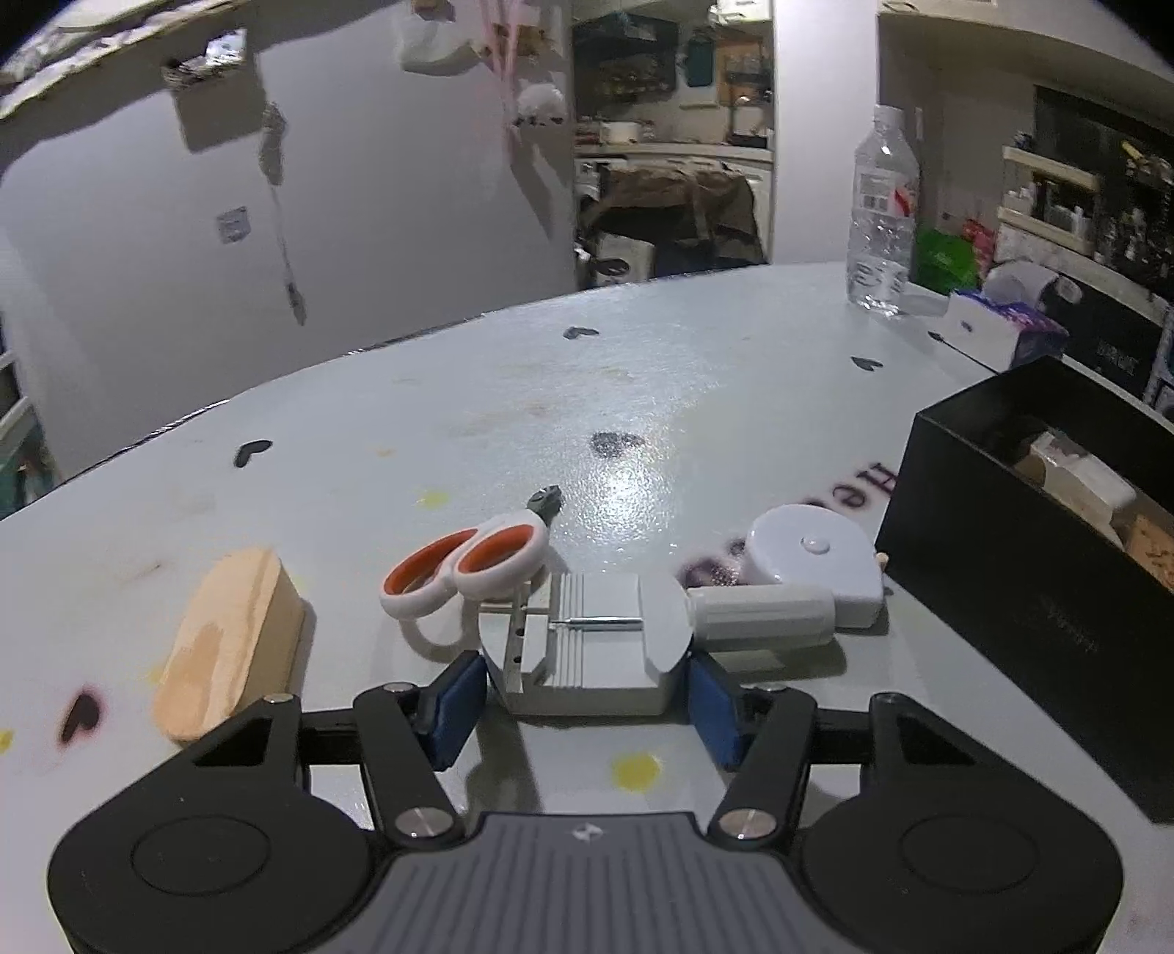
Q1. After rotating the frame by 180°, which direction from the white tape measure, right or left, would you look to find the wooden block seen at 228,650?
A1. right

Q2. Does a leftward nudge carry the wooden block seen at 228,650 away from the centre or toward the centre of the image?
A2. away from the centre

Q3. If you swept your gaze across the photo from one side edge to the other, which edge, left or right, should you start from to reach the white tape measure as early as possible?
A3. right

